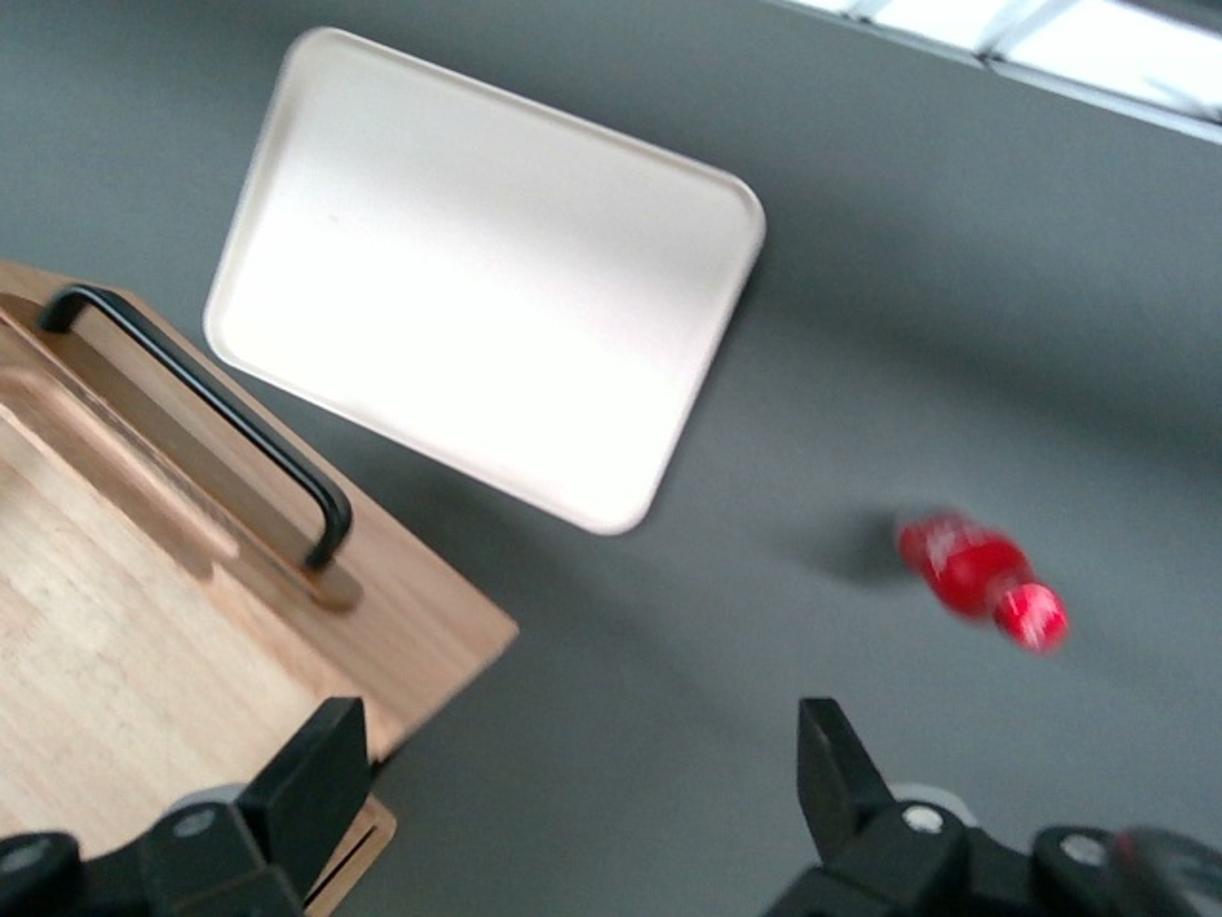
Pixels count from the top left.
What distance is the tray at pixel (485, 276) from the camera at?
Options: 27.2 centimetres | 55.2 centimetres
55.2 centimetres
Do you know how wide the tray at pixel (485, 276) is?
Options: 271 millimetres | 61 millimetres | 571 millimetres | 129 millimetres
271 millimetres
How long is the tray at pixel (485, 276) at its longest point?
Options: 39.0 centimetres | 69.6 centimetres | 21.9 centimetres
39.0 centimetres
